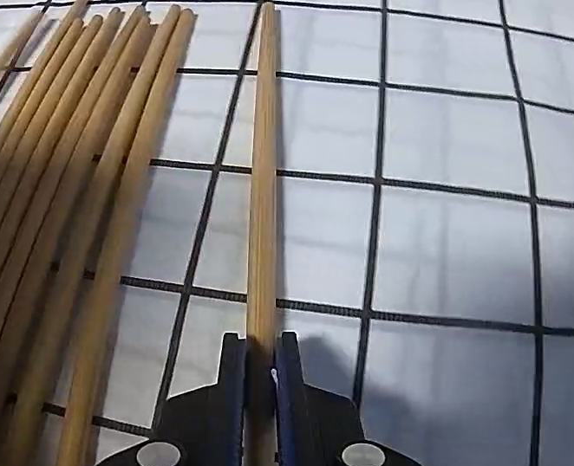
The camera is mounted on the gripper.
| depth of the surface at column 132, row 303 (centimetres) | 13.7 |
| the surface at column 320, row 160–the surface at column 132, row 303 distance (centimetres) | 6.8 |
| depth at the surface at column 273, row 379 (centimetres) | 12.2 |
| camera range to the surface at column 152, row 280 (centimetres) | 14.0 |
